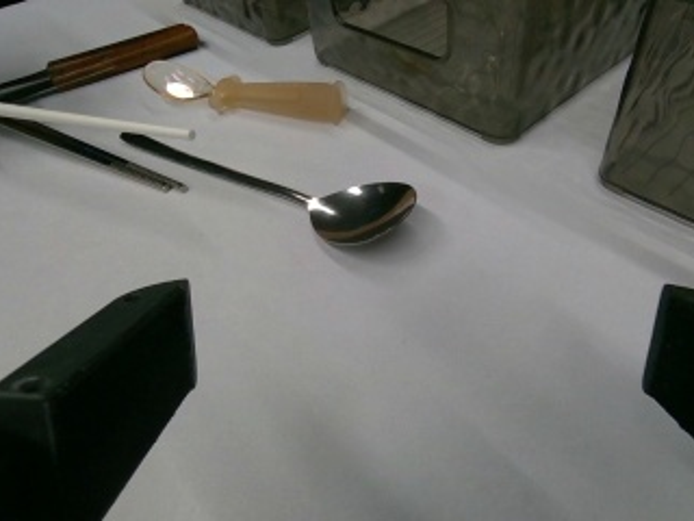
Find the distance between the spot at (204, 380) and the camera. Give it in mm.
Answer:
158 mm from the camera.
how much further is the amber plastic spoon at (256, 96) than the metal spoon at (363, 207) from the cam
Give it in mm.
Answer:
Approximately 76 mm.
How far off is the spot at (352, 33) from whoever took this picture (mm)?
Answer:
About 253 mm from the camera.
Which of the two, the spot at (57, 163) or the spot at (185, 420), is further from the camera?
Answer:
The spot at (57, 163) is further.
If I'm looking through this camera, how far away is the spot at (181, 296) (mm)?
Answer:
It's 86 mm away.
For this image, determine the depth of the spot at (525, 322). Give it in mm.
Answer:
It's roughly 155 mm from the lens.
